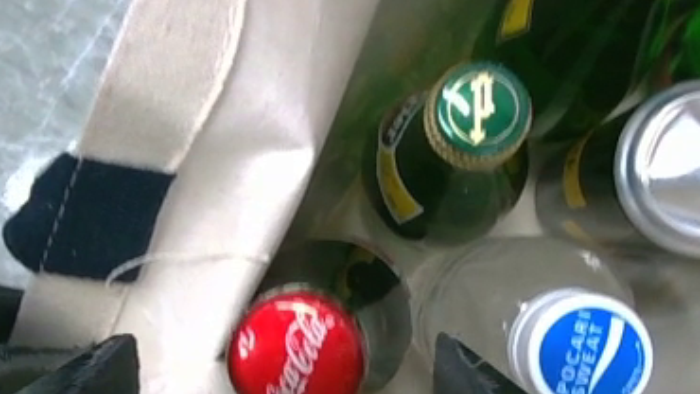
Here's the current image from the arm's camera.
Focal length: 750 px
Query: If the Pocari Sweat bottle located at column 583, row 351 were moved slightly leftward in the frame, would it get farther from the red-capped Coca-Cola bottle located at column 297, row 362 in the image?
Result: no
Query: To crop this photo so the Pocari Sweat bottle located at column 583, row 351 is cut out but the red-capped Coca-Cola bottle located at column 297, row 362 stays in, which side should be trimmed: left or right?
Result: right
